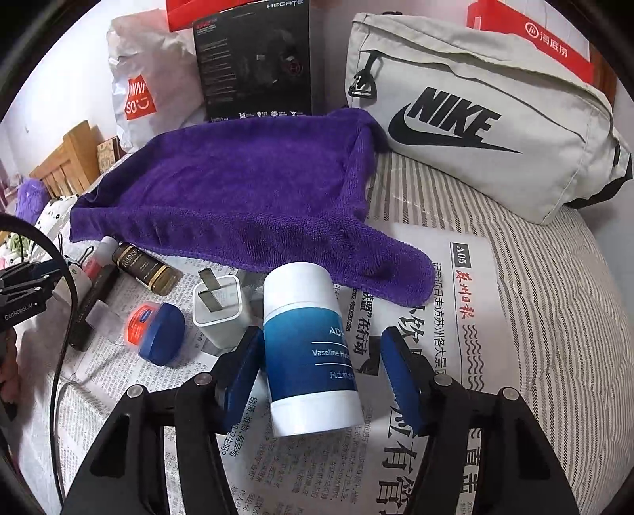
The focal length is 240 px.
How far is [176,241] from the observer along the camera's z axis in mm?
155

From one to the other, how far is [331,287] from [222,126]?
303 millimetres

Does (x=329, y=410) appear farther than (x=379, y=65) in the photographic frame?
No

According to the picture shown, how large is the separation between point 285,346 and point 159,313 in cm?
7.8

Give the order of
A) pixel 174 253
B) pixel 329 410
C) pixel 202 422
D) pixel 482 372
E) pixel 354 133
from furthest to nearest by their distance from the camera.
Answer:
1. pixel 354 133
2. pixel 174 253
3. pixel 482 372
4. pixel 329 410
5. pixel 202 422

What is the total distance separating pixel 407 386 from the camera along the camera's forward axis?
0.239 ft

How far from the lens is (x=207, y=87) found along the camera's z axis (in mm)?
313

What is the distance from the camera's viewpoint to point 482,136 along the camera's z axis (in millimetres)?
172

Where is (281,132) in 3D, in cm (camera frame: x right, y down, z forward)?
(-5.1, -17.2, 26.9)

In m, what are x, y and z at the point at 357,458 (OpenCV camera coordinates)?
(0.015, 0.083, 0.083)

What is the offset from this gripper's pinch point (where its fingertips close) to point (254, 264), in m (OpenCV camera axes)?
(-0.043, -0.040, 0.019)

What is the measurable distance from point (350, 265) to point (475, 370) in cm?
9.2

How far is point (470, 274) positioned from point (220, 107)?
0.46m

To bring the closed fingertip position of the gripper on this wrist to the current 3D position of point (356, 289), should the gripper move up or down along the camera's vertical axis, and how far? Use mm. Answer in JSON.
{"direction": "up", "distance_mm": 25}

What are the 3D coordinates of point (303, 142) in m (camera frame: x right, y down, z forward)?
(-0.022, -0.153, 0.265)

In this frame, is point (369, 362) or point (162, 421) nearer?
point (162, 421)

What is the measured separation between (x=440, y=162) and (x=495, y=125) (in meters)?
0.08

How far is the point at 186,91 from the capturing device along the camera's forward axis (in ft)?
1.00

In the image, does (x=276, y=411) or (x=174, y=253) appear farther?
(x=174, y=253)

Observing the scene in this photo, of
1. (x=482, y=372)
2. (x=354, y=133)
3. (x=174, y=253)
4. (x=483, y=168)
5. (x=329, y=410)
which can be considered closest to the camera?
(x=329, y=410)

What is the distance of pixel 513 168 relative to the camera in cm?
16.8

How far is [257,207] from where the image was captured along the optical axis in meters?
0.19

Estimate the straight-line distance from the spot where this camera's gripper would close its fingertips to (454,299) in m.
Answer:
0.08

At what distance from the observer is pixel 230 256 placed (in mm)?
150

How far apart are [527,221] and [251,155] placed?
1.066 feet

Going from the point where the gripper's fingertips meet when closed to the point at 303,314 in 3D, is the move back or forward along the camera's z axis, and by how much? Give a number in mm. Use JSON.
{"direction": "back", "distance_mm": 34}

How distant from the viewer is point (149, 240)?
0.16 meters
